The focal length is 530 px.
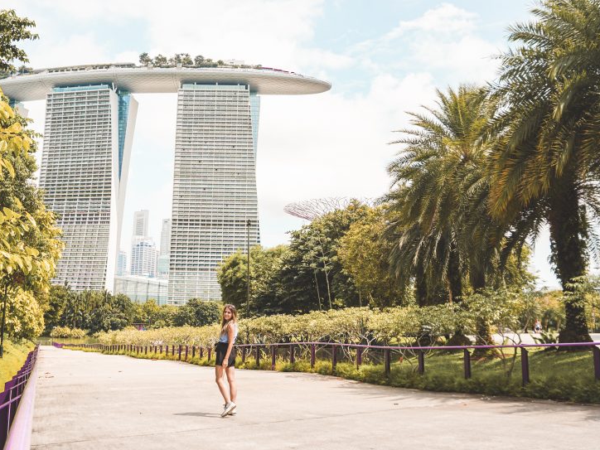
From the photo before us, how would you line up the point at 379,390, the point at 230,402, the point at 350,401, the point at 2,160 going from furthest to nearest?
the point at 379,390, the point at 350,401, the point at 230,402, the point at 2,160

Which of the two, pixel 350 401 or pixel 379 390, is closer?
pixel 350 401

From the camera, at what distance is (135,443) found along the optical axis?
19.2 ft

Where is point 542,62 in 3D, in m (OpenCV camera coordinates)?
(5.99, -4.04, 13.61)

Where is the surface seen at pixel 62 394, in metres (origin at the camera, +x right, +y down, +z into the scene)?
(-5.45, 3.90, 11.68)

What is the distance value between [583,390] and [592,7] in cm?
888

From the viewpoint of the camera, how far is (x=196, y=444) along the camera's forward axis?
18.9 ft

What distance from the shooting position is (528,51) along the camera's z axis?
44.6 feet

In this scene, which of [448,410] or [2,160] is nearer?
[2,160]

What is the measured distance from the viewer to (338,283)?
145ft

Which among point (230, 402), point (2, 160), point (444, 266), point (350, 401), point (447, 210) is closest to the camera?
point (2, 160)

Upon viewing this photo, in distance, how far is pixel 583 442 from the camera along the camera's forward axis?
575 centimetres

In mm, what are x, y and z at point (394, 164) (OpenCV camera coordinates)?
(3742, -2429, 21506)

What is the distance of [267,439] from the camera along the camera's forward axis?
237 inches

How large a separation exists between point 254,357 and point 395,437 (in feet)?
57.9

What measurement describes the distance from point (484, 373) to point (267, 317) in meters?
16.6

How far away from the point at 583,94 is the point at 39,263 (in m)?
12.1

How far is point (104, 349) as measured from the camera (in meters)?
59.6

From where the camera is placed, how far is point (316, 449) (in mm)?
5491

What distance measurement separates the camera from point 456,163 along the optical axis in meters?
19.1

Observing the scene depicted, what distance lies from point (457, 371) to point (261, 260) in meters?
49.6

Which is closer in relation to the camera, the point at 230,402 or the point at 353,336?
the point at 230,402

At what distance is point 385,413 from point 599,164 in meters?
9.73
